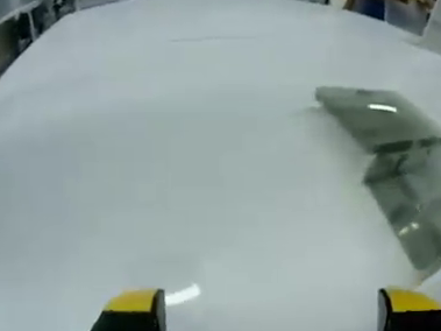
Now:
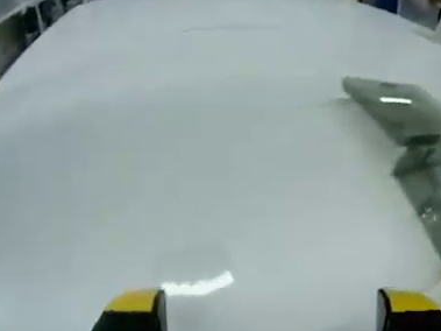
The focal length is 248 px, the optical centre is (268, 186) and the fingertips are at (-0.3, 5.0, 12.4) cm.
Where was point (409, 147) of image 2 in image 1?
[378, 154]
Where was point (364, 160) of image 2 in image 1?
[337, 168]
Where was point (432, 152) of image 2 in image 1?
[404, 158]
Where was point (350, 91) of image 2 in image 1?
[322, 100]
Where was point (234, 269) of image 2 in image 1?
[221, 277]
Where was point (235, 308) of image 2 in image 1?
[226, 315]
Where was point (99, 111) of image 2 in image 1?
[89, 120]
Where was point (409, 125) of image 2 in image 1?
[381, 132]
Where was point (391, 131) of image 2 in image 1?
[362, 138]
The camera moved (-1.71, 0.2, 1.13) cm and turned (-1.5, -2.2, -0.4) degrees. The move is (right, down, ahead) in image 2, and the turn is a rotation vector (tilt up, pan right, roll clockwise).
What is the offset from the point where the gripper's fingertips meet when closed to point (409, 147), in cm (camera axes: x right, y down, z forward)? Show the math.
In image 1: (378, 154)
Lens distortion: too large to triangulate
Depth ≈ 21.0 cm
Right of the camera ≈ 13.6 cm
Down from the camera ≈ -3.8 cm
From the fingertips = (right, down, depth) - fingertips = (13.6, -3.8, 21.0) - (-0.3, 5.0, 12.4) = (13.9, -8.8, 8.6) cm
Would the fingertips close on that exact spot? no
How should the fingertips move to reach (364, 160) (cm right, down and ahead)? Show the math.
In image 1: (337, 168)
Lens distortion: too large to triangulate
Depth ≈ 24.0 cm
Right of the camera ≈ 9.9 cm
Down from the camera ≈ -2.7 cm
From the fingertips = (right, down, depth) - fingertips = (9.9, -2.7, 24.0) - (-0.3, 5.0, 12.4) = (10.2, -7.7, 11.6) cm
Would the fingertips close on that exact spot? no
